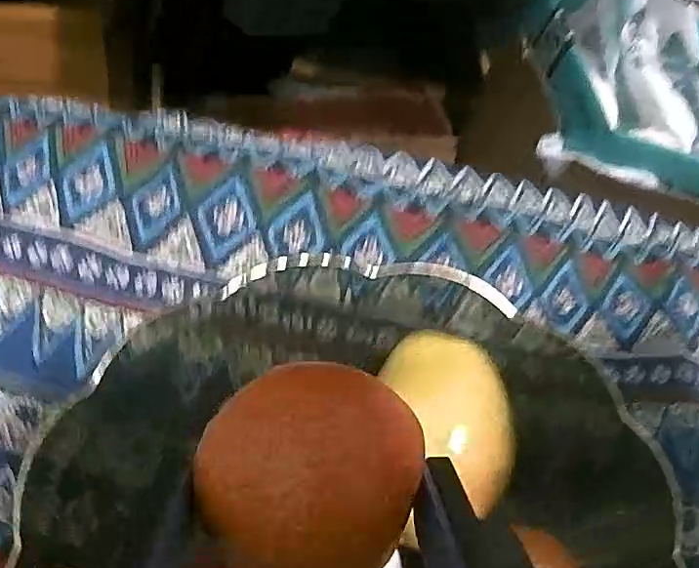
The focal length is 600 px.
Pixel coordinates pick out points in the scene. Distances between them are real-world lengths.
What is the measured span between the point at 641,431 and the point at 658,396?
0.06 meters

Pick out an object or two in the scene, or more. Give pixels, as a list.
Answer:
- small orange fruit (545, 551)
- dark glass plate (618, 459)

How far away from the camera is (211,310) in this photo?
0.732 ft

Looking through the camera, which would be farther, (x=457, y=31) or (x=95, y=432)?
(x=457, y=31)

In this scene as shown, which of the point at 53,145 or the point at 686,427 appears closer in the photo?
the point at 686,427

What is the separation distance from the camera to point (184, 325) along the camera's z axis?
218 mm

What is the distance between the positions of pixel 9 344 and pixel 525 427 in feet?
0.76

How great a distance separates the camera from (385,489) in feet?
0.34

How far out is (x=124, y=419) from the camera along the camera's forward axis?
20.6cm

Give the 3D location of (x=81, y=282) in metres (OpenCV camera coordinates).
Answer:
(-0.123, -0.002, 0.258)

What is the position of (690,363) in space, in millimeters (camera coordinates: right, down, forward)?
(178, 38, 273)

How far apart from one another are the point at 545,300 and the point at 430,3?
37.5cm

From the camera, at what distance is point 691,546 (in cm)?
22.2

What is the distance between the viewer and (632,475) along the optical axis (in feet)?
0.70

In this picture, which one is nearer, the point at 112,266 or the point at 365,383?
the point at 365,383

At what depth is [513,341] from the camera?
0.24 m

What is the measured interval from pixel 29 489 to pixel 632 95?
56.0 cm

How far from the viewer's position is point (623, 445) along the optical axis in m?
0.22
